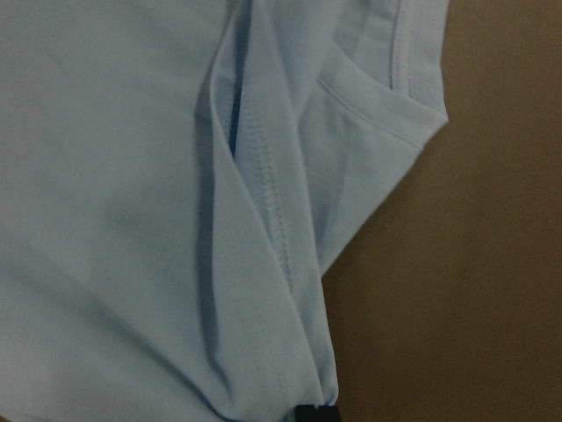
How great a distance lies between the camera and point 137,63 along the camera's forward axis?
16.6cm

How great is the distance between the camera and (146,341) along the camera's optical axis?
0.521ft

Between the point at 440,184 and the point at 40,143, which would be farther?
the point at 440,184

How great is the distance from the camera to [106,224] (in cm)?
16.0

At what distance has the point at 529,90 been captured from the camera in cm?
19.0

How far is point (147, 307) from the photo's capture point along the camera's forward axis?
160 millimetres

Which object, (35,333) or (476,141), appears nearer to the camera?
(35,333)

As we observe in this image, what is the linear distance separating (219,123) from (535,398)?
18.6cm

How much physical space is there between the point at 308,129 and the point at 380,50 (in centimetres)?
4.9

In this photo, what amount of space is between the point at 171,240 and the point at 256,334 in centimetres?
5.0

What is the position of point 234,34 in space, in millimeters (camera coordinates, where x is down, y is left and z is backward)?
(-74, 20, -171)

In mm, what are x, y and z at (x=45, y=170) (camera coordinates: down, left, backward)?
(-15, 93, -159)

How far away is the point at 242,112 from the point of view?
0.167 meters

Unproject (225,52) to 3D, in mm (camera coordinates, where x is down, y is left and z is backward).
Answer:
(-66, 24, -170)

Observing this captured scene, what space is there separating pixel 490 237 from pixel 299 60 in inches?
4.58

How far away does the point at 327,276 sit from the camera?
0.174m

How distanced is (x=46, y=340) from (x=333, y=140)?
0.456 feet

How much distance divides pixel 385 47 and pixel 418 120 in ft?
0.119

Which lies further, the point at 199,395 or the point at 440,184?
the point at 440,184

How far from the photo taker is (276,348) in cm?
15.3

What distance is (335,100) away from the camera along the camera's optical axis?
0.177m
